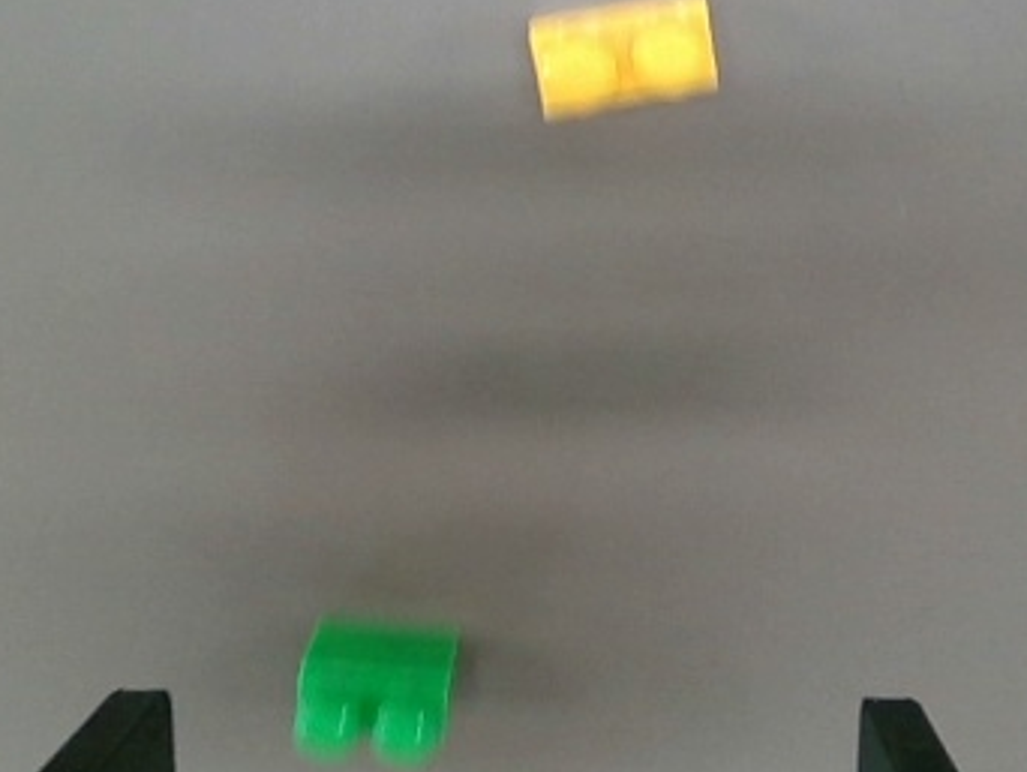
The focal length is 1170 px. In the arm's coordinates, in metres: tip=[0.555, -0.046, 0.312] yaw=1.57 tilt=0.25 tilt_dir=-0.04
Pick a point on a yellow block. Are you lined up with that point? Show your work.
Yellow block: pixel (635, 52)
Spot straight below the gripper: (574, 182)
Error right in the picture ≈ 0.024 m
Error up in the picture ≈ 0.052 m
Picture right, in the arm's axes = (cos(yaw), sin(yaw)) = (cos(1.57), sin(1.57)) = (0.001, 1.000)
Picture up, in the arm's axes = (-sin(yaw), cos(yaw)) = (-1.000, 0.001)
Move = error right * picture right + error up * picture up = 0.024 * (0.001, 1.000) + 0.052 * (-1.000, 0.001) = (-0.052, 0.024) m
Target = tip + move = (0.555, -0.046) + (-0.052, 0.024) = (0.503, -0.022) m
Length of the move = sqrt((-0.052)^2 + 0.024^2) = 0.057 m
Lined up (within 0.02 m)? 0.057 >= 0.02, so no
